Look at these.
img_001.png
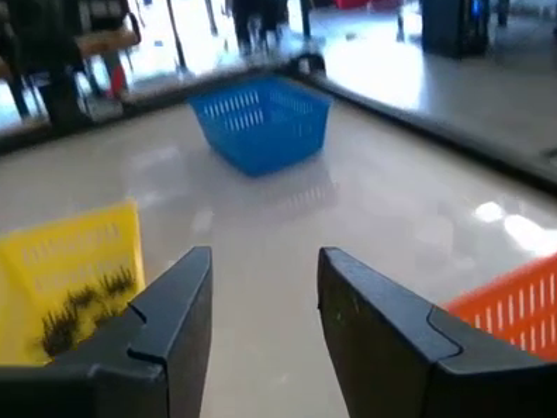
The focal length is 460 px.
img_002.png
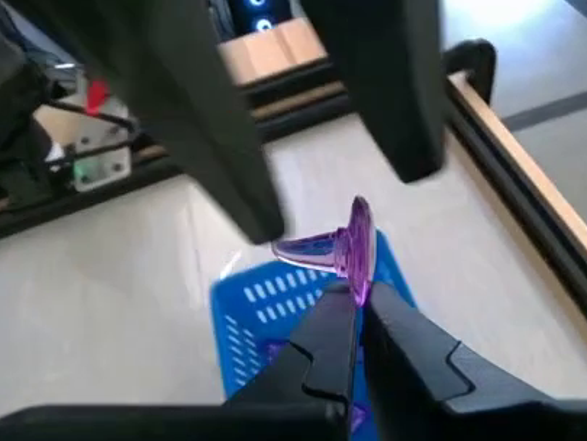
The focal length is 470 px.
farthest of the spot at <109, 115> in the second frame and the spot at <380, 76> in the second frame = spot at <109, 115> in the second frame
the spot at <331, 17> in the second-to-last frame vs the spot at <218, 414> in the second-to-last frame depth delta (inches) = 126.1
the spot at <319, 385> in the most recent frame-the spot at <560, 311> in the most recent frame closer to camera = spot at <319, 385> in the most recent frame
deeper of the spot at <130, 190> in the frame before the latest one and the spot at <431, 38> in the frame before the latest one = spot at <431, 38> in the frame before the latest one
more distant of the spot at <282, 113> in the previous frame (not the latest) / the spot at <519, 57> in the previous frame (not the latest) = spot at <519, 57> in the previous frame (not the latest)
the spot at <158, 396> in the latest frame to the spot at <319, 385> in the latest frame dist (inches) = 11.6
